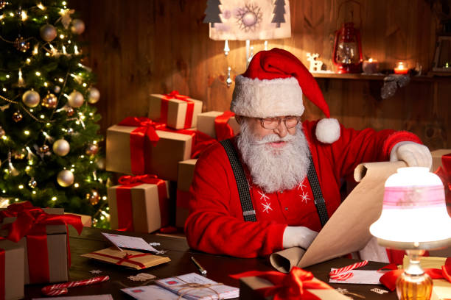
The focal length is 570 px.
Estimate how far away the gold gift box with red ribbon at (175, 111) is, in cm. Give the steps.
Opposite edges: (149, 97), (201, 112)
Actual span: about 37.8 cm
Span in pixels = sqrt((201 - 149)^2 + (112 - 97)^2) = 54 px
Depth = focal length * actual span / span in pixels = 570 * 37.8 / 54 = 399.0 cm
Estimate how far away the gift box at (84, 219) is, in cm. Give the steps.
Opposite edges: (64, 213), (91, 217)
Actual span: about 17.0 cm
Span in pixels = sqrt((91 - 64)^2 + (217 - 213)^2) = 27 px
Depth = focal length * actual span / span in pixels = 570 * 17.0 / 27 = 358.9 cm
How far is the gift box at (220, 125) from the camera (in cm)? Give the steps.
Opposite edges: (196, 126), (238, 126)
Actual span: about 28.3 cm
Span in pixels = 238 - 196 = 42 px
Depth = focal length * actual span / span in pixels = 570 * 28.3 / 42 = 384.1 cm
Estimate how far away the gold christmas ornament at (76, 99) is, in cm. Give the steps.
Opposite edges: (76, 90), (76, 107)
Actual span: about 11.2 cm
Span in pixels = 107 - 90 = 17 px
Depth = focal length * actual span / span in pixels = 570 * 11.2 / 17 = 375.5 cm
